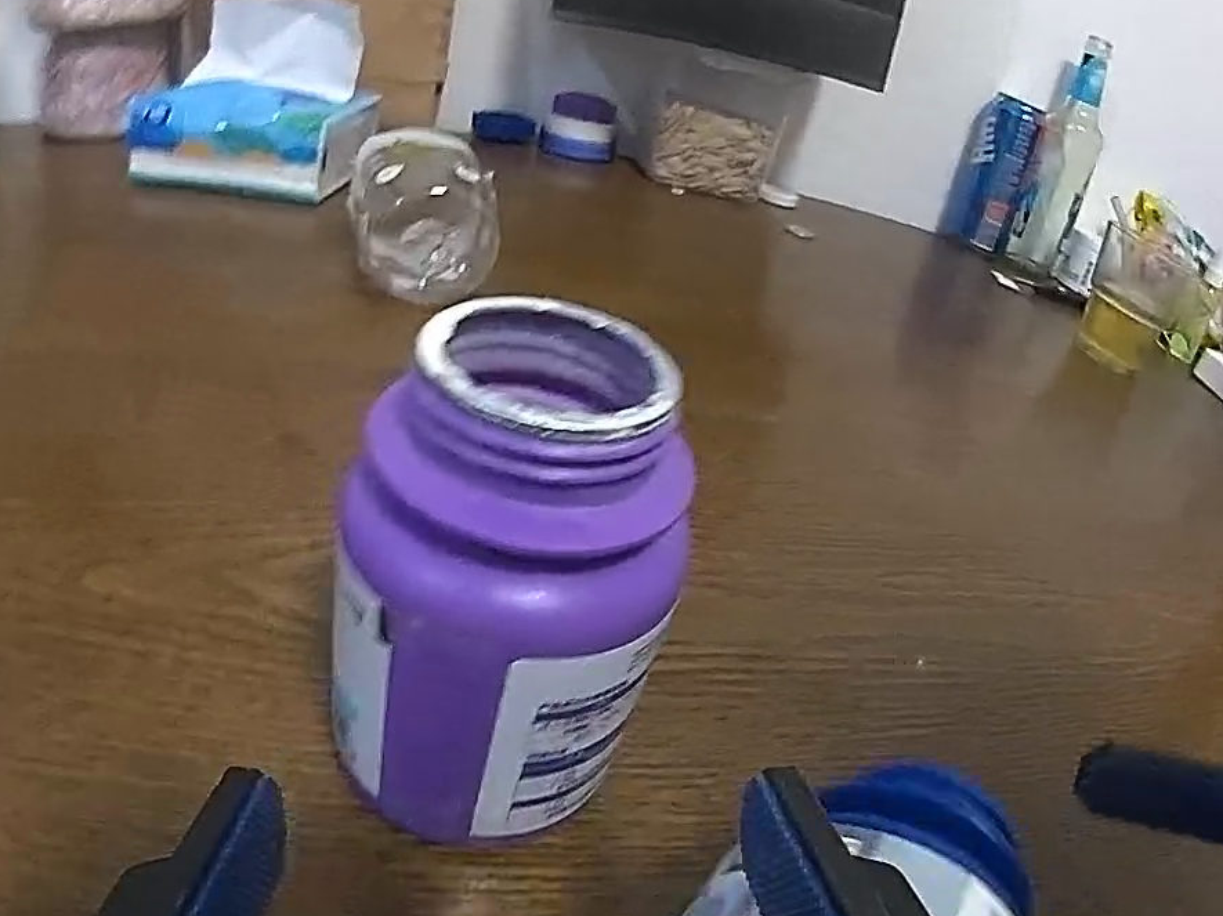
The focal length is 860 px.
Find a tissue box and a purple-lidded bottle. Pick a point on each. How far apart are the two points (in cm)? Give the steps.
Tissue box: pixel (252, 138), depth ≈ 43.2 cm
Purple-lidded bottle: pixel (520, 482), depth ≈ 12.2 cm
Gap across the image ≈ 27.6 cm
Depth gap = 43.2 - 12.2 = 31.0 cm
Straight-line distance = √(gap across the image² + depth gap²) = √(27.6² + 31.0²) = 41.5 cm
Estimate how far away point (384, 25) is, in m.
0.545
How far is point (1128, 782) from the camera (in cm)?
14.8
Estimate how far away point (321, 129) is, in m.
0.427
